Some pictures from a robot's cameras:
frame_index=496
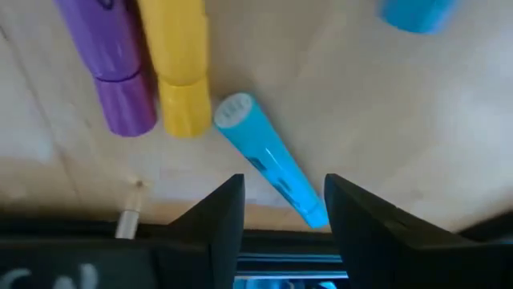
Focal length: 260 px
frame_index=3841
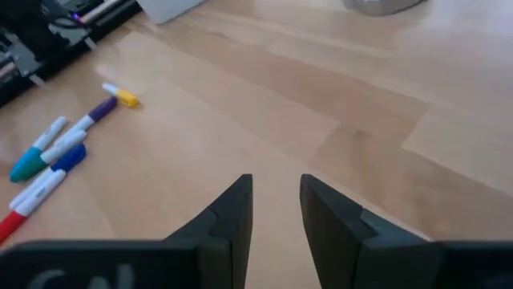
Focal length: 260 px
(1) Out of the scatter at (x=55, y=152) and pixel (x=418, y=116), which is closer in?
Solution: Pretty sure it's pixel (x=418, y=116).
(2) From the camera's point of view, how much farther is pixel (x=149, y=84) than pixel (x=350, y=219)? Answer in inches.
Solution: Something like 10.3 inches.
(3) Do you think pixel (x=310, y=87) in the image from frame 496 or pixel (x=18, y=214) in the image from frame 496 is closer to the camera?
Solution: The closer one is pixel (x=310, y=87) in the image from frame 496.
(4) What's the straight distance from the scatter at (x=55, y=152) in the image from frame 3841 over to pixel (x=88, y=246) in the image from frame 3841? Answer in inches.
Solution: About 12.6 inches apart.
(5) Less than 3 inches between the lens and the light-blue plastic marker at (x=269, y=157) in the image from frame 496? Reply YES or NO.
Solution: NO
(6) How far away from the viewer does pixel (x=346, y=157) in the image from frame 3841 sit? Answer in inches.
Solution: I'd estimate 7.5 inches.
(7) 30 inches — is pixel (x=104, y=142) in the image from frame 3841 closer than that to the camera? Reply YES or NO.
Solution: YES
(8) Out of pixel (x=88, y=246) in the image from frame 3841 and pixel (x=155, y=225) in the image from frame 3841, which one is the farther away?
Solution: pixel (x=155, y=225) in the image from frame 3841
